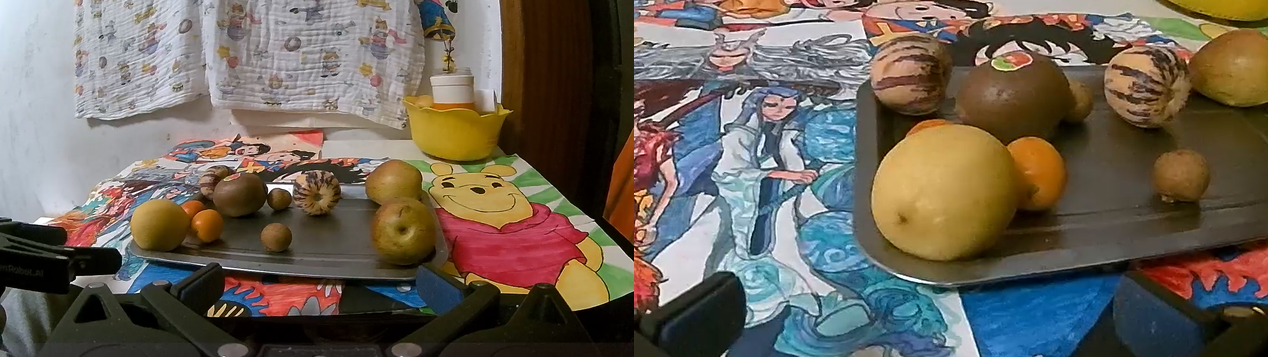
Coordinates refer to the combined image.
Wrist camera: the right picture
Does the large yellow pear @ [944, 190] measure less than 3 centimetres from side to side? (yes/no) Answer: no
Tell me the distance between the camera and the large yellow pear @ [944, 190]. Use a full sentence. Answer: In camera coordinates, the large yellow pear @ [944, 190] has a depth of 20.7 centimetres.
How far away from the viewer does the sticker @ [1012, 61] sit? Tell me briefly. Answer: The camera is separated from the sticker @ [1012, 61] by 30.4 centimetres.
